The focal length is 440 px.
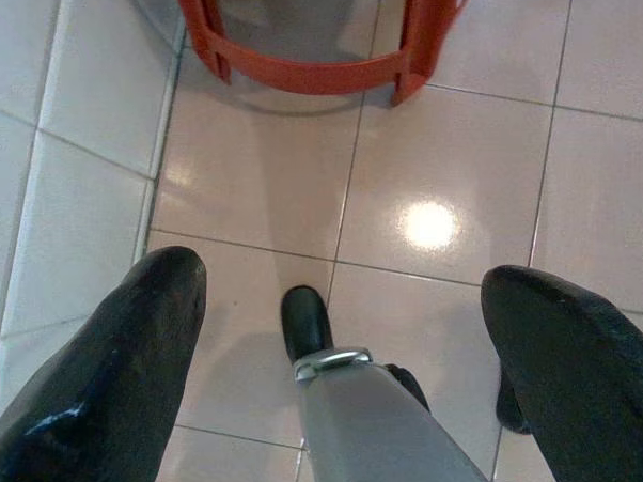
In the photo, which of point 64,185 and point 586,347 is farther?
point 64,185

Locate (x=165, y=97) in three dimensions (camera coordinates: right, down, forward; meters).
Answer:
(-0.224, -0.205, 0.623)

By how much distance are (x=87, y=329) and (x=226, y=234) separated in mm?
604

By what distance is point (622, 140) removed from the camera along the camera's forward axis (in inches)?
26.10

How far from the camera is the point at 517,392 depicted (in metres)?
0.09

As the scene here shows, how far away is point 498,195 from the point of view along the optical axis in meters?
0.66

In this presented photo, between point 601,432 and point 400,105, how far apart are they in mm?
647

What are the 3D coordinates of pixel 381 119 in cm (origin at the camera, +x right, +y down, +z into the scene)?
(9.2, -18.4, 66.3)

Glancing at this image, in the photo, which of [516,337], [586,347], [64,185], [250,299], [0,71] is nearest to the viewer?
[586,347]

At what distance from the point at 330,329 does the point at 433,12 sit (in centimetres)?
44.3

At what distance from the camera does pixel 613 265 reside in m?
0.66

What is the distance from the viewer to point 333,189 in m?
0.66

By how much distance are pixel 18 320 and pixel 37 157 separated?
158mm

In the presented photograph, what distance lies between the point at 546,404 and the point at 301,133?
618 mm

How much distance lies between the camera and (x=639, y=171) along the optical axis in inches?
26.05

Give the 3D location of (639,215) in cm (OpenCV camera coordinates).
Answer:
(48.5, -3.9, 66.0)

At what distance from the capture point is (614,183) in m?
0.66

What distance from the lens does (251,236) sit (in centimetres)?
66.0

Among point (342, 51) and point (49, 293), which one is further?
point (342, 51)

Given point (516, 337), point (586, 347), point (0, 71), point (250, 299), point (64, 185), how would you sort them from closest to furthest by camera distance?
1. point (586, 347)
2. point (516, 337)
3. point (0, 71)
4. point (64, 185)
5. point (250, 299)

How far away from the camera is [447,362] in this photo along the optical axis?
656mm

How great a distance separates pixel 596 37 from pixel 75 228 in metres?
0.78

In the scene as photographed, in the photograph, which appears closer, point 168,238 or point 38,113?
point 38,113
